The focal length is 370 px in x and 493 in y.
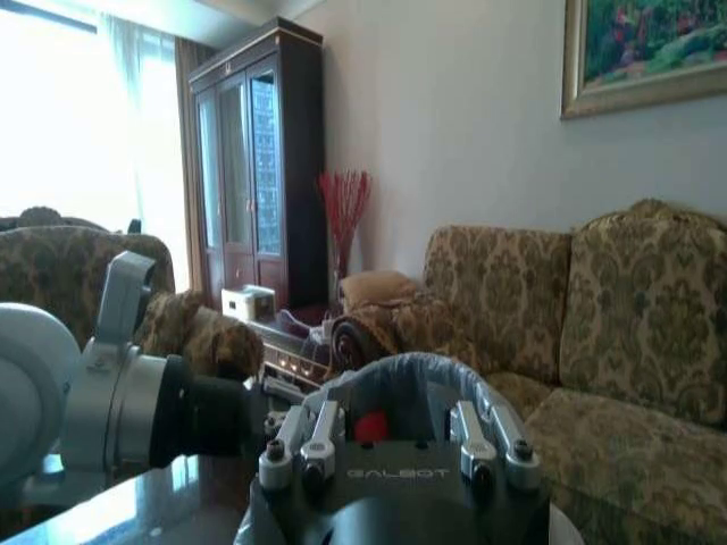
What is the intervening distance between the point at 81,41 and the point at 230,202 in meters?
1.832

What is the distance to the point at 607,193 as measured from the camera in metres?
1.764

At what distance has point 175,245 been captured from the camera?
4059mm

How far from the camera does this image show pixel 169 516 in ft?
2.808

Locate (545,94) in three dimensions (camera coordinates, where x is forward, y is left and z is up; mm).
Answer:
(1918, -932, 727)

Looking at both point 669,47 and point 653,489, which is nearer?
point 653,489

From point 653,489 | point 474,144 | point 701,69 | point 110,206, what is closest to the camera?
point 653,489

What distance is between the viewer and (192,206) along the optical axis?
155.23 inches

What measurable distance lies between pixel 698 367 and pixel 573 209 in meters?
0.758

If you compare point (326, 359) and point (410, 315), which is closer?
point (410, 315)

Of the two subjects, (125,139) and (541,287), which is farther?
(125,139)

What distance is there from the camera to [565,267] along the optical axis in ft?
5.447

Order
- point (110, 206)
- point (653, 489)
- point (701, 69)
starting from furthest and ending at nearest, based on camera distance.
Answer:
point (110, 206) > point (701, 69) > point (653, 489)

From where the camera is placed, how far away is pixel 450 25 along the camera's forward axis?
2.246m

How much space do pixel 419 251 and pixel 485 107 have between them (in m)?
0.785

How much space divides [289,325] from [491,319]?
48.34 inches

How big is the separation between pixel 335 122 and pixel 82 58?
2575mm

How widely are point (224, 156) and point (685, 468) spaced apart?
3.513 metres

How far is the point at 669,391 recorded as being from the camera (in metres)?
1.359

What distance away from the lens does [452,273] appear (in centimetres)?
199.4

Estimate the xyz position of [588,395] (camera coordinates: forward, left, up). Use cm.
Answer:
(149.8, -90.4, -35.4)

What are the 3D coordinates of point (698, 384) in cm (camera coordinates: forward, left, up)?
(131.4, -118.5, -28.0)

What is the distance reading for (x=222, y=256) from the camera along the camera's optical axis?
357.8 centimetres
